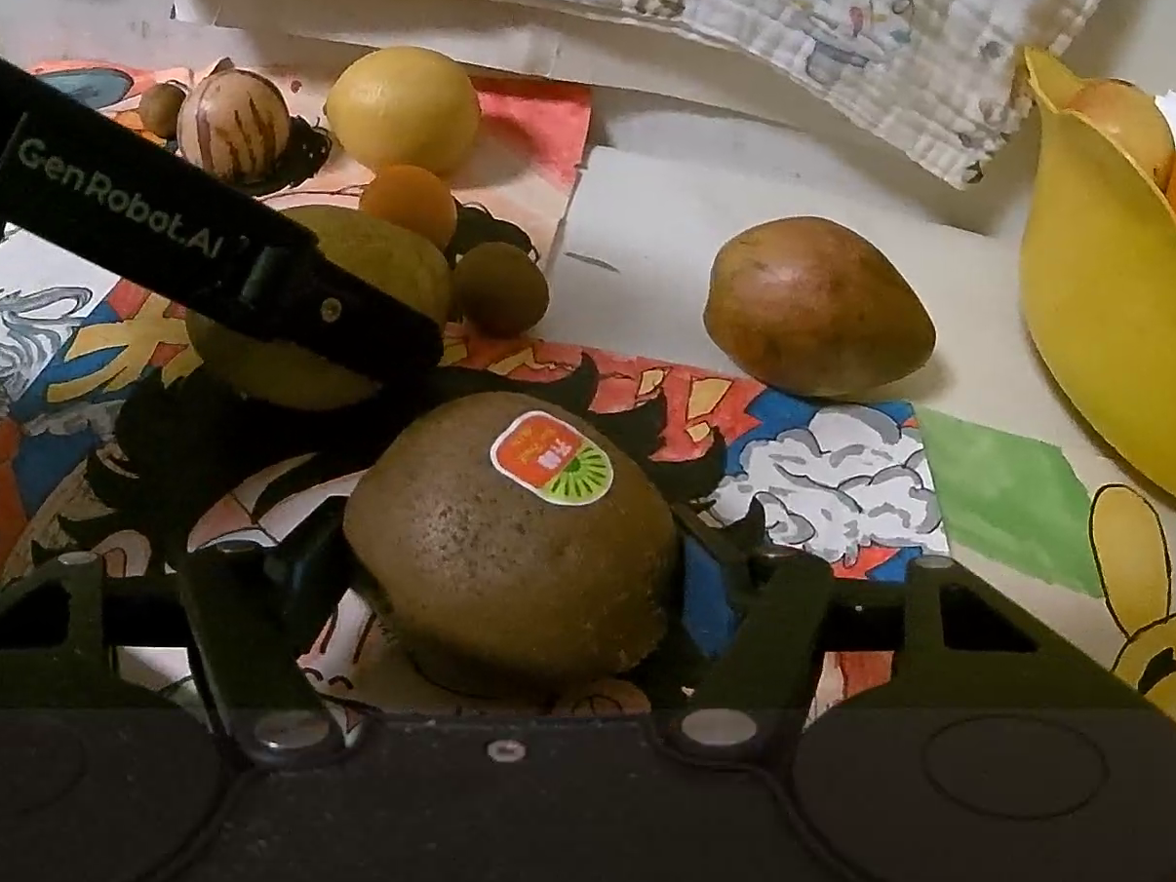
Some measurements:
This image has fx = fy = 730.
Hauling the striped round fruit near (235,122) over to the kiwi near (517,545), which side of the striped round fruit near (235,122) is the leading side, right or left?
Right
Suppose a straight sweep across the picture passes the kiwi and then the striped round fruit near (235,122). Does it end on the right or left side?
Left
